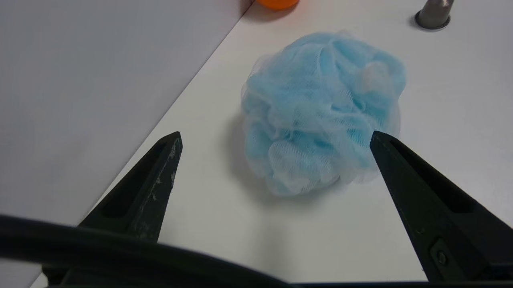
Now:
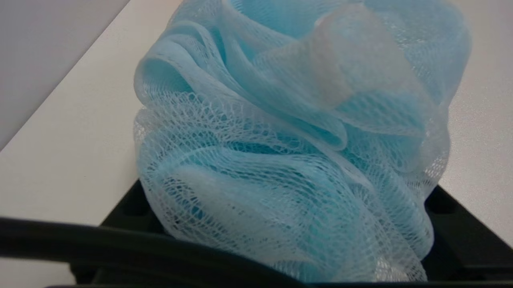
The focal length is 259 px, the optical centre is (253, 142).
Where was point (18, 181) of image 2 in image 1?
[174, 129]
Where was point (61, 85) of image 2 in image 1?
[194, 77]
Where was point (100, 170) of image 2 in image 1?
[219, 126]
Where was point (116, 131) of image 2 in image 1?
[227, 105]
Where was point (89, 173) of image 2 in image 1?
[212, 127]
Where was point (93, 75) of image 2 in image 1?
[213, 72]
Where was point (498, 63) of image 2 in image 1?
[482, 76]
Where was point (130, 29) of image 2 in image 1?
[235, 44]
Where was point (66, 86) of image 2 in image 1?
[197, 77]
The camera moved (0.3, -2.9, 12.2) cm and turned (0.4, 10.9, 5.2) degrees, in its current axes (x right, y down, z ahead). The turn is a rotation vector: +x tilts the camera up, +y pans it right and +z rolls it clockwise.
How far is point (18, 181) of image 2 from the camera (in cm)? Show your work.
In image 1: (174, 129)
Lens distortion: small
Corrected for the turn = (174, 129) rotated by (-0.4, -10.9, -5.2) degrees = (115, 140)
Disparity in x = 115 − 18 = 97 px
Pixels from centre = 115 − 253 = -138 px
Depth = (focal length × move right − pixels from centre × move ahead) / disparity = (259 × 0.3 − (-138) × 12.2) / 97 = (77.7 − (-1683.6)) / 97 = 1761.3 / 97 = 18.2 cm
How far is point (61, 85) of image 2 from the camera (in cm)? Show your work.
In image 1: (194, 77)
Lens distortion: small
Corrected for the turn = (194, 77) rotated by (-0.4, -10.9, -5.2) degrees = (133, 83)
Disparity in x = 133 − 61 = 72 px
Pixels from centre = 133 − 253 = -120 px
Depth = (focal length × move right − pixels from centre × move ahead) / disparity = (259 × 0.3 − (-120) × 12.2) / 72 = (77.7 − (-1464)) / 72 = 1541.7 / 72 = 21.4 cm
